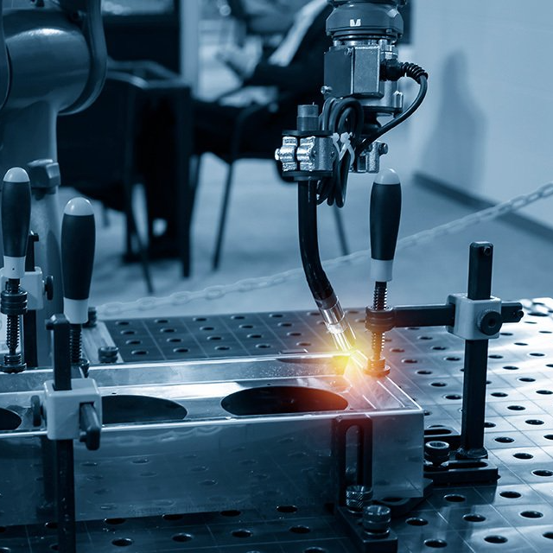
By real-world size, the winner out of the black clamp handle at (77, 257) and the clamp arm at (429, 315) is the clamp arm.
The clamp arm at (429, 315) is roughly 0.02 metres across.
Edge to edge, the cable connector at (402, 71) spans 0.02 metres.
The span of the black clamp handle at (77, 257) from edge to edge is 0.03 metres.
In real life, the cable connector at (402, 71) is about 0.05 metres long.
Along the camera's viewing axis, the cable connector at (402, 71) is 1.76 metres out.
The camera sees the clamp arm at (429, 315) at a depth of 1.86 metres.
